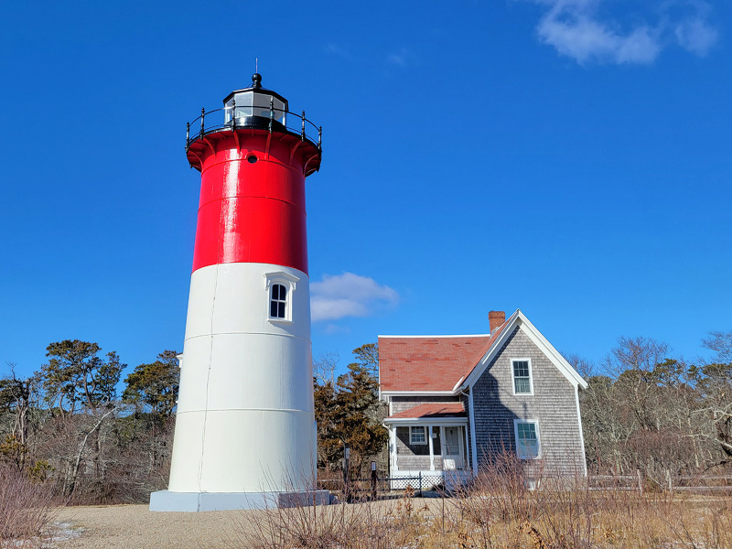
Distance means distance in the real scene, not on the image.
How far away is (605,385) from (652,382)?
276 centimetres

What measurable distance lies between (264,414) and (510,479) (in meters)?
7.76

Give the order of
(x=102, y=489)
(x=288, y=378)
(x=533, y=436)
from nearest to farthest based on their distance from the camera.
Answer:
1. (x=288, y=378)
2. (x=533, y=436)
3. (x=102, y=489)

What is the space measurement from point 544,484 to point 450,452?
1568 cm

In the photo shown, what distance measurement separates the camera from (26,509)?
999 centimetres

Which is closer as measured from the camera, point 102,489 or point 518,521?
point 518,521

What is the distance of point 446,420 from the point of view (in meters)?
22.5

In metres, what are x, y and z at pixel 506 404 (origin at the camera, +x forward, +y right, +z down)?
(21.80, 5.27, 4.89)

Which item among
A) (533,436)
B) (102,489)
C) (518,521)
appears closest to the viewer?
(518,521)

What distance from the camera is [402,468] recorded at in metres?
23.4

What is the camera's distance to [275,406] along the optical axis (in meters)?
15.2

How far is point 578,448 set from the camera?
2136cm

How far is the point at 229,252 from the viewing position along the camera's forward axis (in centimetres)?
1617

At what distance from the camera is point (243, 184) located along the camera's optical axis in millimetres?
16719

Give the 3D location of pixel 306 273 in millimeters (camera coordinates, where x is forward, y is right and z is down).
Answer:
(17328, -1786, -41)

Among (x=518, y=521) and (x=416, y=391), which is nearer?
(x=518, y=521)

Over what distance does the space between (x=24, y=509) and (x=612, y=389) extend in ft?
106

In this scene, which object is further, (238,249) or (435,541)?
(238,249)

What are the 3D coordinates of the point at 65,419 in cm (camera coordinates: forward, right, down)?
(3045, -1575, 760)

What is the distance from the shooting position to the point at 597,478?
8414mm

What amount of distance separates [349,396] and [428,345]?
5.55m

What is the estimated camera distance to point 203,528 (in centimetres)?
1159

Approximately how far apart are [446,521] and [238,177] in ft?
36.5
